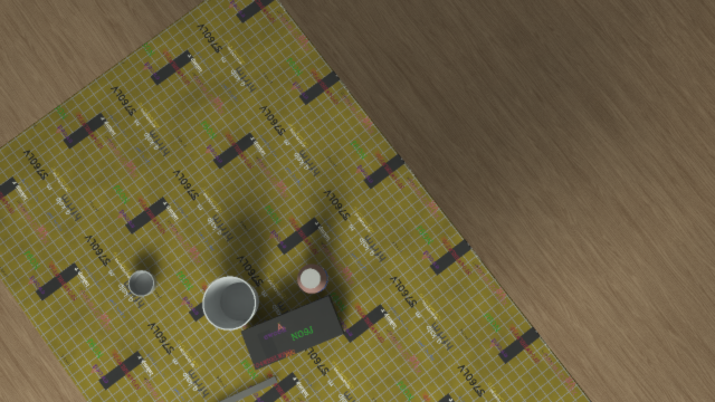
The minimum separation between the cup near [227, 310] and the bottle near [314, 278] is 6.9 cm.
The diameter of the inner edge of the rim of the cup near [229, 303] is 7.9 cm.
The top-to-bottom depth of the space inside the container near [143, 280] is 2.3 cm.
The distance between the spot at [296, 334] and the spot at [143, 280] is 27.9 cm.
